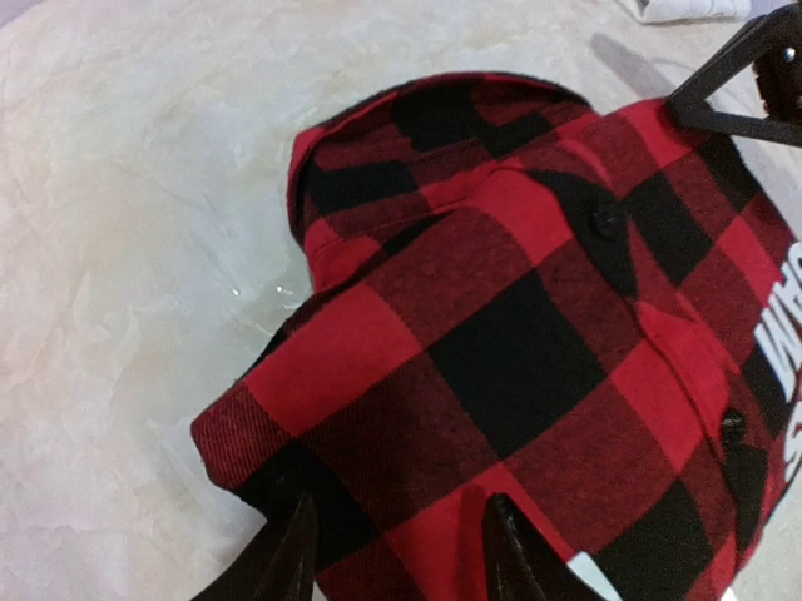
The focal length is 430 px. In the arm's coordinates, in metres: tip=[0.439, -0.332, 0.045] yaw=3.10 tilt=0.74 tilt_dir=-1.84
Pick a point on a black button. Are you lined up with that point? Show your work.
Black button: at (733, 425)
Going straight down, the gripper lands at: (394, 510)
Offset right in the picture ≈ 0.109 m
Offset up in the picture ≈ 0.014 m
Picture right, in the arm's axes = (cos(yaw), sin(yaw)) = (cos(3.10), sin(3.10)) = (-0.999, 0.042)
Picture up, in the arm's axes = (-sin(yaw), cos(yaw)) = (-0.042, -0.999)
Move = offset right · picture right + offset up · picture up = 0.109 · (-0.999, 0.042) + 0.014 · (-0.042, -0.999) = (-0.109, -0.009) m
Goal = tip + move = (0.439, -0.332) + (-0.109, -0.009) = (0.330, -0.341) m
Distance to move = √((-0.109)² + (-0.009)²) = 0.109 m
Lined up (within 0.02 m)? 0.109 ≥ 0.02, so no
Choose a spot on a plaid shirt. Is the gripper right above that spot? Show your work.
Plaid shirt: at (546, 318)
Going straight down, the gripper lands at: (394, 510)
Offset right in the picture ≈ 0.040 m
Offset up in the picture ≈ 0.049 m
Picture right, in the arm's axes = (cos(yaw), sin(yaw)) = (cos(3.10), sin(3.10)) = (-0.999, 0.042)
Picture up, in the arm's axes = (-sin(yaw), cos(yaw)) = (-0.042, -0.999)
Move = offset right · picture right + offset up · picture up = 0.040 · (-0.999, 0.042) + 0.049 · (-0.042, -0.999) = (-0.042, -0.047) m
Goal = tip + move = (0.439, -0.332) + (-0.042, -0.047) = (0.397, -0.379) m
Distance to move = √((-0.042)² + (-0.047)²) = 0.063 m
Lined up (within 0.02 m)? 0.063 ≥ 0.02, so no
